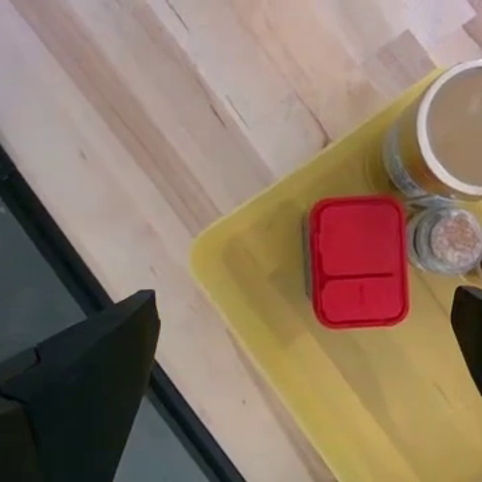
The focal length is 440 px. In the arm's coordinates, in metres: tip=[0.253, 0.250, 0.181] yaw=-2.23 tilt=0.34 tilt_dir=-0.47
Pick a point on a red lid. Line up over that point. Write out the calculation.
Red lid: at (356, 238)
Where the gripper would land: (311, 271)
Error right in the picture ~ 0.022 m
Error up in the picture ~ 0.017 m
Picture right, in the arm's axes = (cos(yaw), sin(yaw)) = (cos(-2.23), sin(-2.23)) = (-0.612, -0.790)
Picture up, in the arm's axes = (-sin(yaw), cos(yaw)) = (0.790, -0.612)
Move = error right * picture right + error up * picture up = 0.022 * (-0.612, -0.790) + 0.017 * (0.790, -0.612) = (0.000, -0.028) m
Goal = tip + move = (0.253, 0.250) + (0.000, -0.028) = (0.253, 0.222) m
Distance to move = sqrt(0.000**2 + (-0.028)**2) = 0.028 m
Lined up already (within 0.02 m)? 0.028 >= 0.02, so no
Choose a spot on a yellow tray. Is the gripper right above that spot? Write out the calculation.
Yellow tray: at (375, 387)
Where the gripper would land: (311, 271)
Error right in the picture ~ 0.045 m
Error up in the picture ~ -0.086 m
Picture right, in the arm's axes = (cos(yaw), sin(yaw)) = (cos(-2.23), sin(-2.23)) = (-0.612, -0.790)
Picture up, in the arm's axes = (-sin(yaw), cos(yaw)) = (0.790, -0.612)
Move = error right * picture right + error up * picture up = 0.045 * (-0.612, -0.790) + (-0.086) * (0.790, -0.612) = (-0.095, 0.017) m
Goal = tip + move = (0.253, 0.250) + (-0.095, 0.017) = (0.158, 0.267) m
Distance to move = sqrt((-0.095)**2 + 0.017**2) = 0.097 m
Lined up (within 0.02 m)? 0.097 >= 0.02, so no
